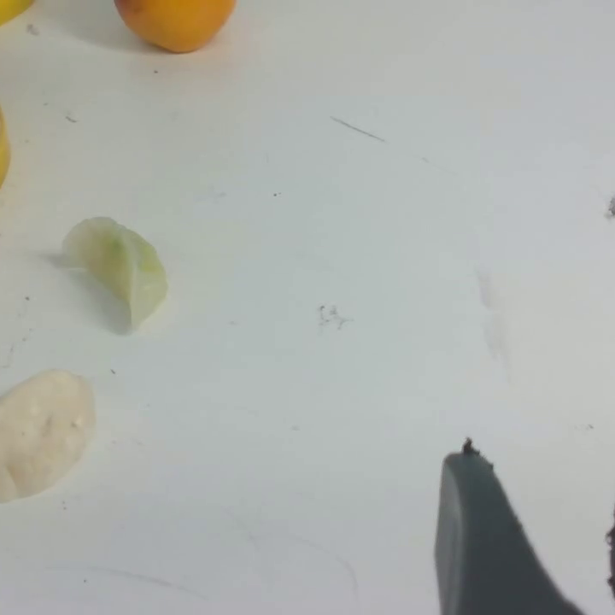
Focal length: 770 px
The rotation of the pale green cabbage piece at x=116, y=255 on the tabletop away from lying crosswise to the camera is 47 degrees.
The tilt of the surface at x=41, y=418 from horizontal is 44 degrees.
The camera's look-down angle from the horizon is 42 degrees.
